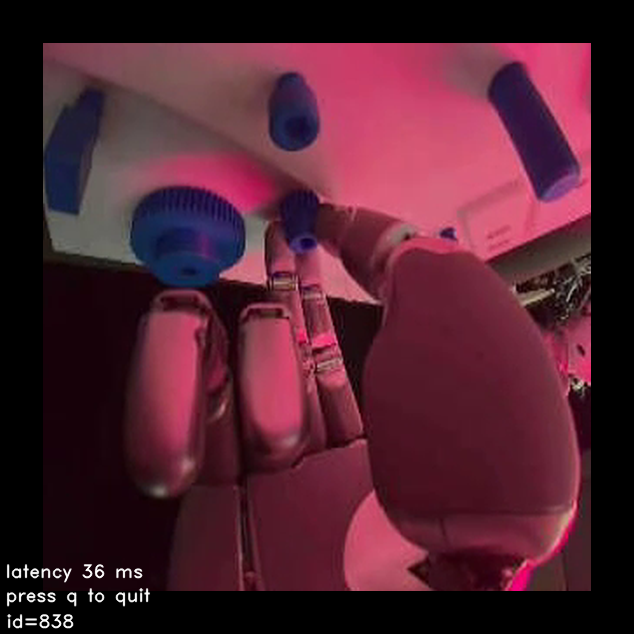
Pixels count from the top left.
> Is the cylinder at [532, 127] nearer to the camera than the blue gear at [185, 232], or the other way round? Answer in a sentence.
The cylinder sits closer.
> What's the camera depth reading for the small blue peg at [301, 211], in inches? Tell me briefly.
Roughly 4.2 inches from the viewpoint.
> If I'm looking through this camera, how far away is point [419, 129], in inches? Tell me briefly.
2.9 inches from the camera.
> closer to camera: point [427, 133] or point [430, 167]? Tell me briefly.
Point [427, 133].
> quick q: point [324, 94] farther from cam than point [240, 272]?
No.
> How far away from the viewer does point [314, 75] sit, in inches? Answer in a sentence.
It's 2.1 inches away.
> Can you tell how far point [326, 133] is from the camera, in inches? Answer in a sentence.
It's about 2.9 inches away.
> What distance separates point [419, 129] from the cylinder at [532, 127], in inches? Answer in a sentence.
That's roughly 1.7 inches.
